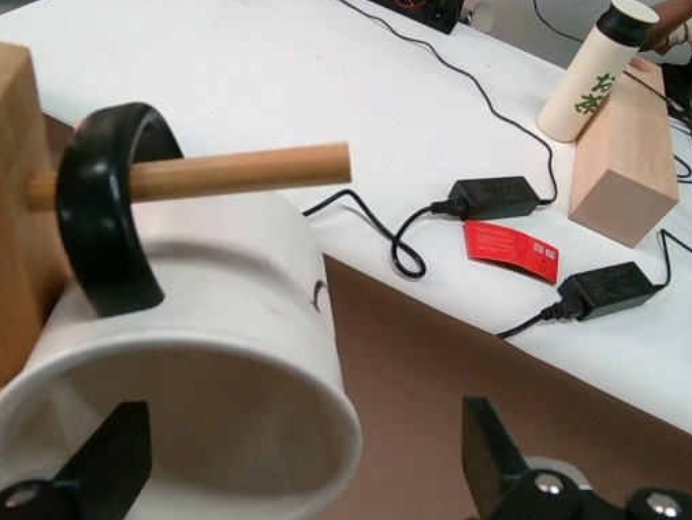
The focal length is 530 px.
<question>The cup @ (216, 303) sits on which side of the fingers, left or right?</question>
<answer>left</answer>
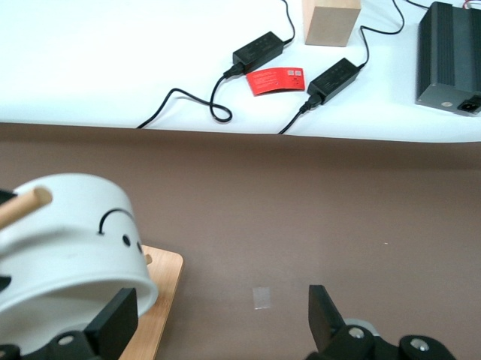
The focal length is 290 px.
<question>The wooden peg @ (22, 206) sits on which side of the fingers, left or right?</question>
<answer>left</answer>
